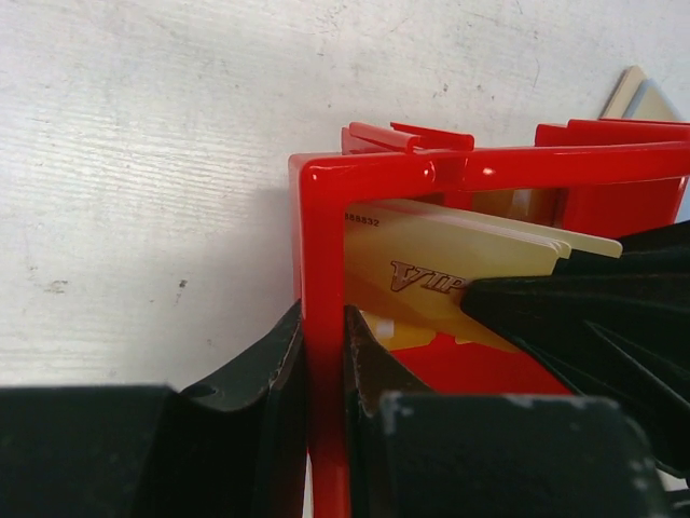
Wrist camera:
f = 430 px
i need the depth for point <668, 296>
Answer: It's 11.1 centimeters away.
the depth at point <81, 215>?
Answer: Maybe 18.9 centimeters.
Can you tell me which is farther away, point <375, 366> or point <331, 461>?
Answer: Point <331, 461> is farther.
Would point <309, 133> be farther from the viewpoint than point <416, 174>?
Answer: yes
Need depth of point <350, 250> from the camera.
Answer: Depth: 15.5 centimeters.
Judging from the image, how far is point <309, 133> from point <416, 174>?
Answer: I'd say 13.3 centimeters.
